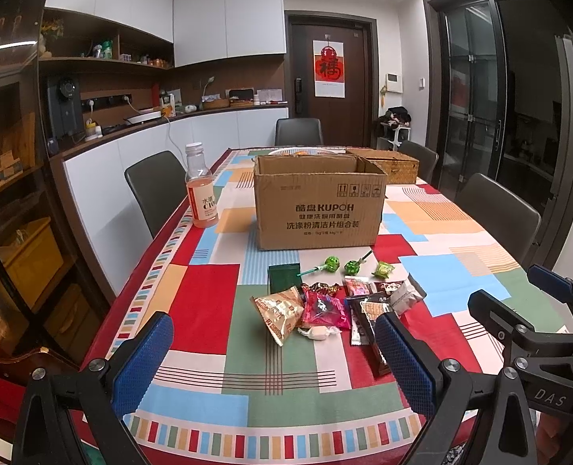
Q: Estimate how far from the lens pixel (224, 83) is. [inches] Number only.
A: 81.5
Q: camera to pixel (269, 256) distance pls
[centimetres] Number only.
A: 45.2
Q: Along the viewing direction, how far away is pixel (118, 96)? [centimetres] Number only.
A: 133.7
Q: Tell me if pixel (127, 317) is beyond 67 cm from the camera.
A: no
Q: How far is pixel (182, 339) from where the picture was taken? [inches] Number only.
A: 11.3
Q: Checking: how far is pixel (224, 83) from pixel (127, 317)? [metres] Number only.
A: 2.433
